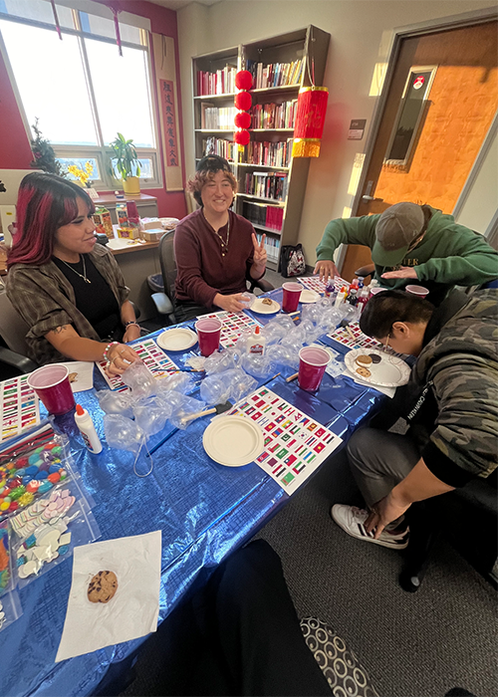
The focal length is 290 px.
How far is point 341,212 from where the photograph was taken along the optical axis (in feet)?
11.3

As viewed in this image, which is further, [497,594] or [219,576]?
[497,594]

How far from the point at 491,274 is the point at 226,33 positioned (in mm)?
4788

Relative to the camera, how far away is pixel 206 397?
1006 millimetres

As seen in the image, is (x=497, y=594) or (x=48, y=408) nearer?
(x=48, y=408)

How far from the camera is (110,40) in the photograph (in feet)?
12.8

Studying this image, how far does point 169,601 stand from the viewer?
577 mm

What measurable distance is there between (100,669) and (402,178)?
3794 mm

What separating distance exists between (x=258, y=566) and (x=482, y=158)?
334 centimetres

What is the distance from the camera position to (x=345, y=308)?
1.62 meters

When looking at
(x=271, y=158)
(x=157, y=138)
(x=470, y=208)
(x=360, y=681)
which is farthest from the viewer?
(x=157, y=138)

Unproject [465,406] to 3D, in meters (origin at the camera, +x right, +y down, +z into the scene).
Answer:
(0.59, 0.16, 0.78)

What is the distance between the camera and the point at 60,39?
3436 millimetres

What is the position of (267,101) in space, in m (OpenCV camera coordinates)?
(0.23, -3.15, 3.67)

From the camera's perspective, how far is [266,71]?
333cm

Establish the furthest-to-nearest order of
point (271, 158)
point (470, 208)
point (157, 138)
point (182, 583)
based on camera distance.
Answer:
point (157, 138) → point (271, 158) → point (470, 208) → point (182, 583)

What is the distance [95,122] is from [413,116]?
4196mm

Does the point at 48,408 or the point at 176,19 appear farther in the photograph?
the point at 176,19

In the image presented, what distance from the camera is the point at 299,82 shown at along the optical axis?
10.1ft

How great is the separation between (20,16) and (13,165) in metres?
1.59

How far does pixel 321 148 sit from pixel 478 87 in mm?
1461

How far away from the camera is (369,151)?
9.84 ft

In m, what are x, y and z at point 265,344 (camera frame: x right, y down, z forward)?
(0.07, -0.02, 1.20)
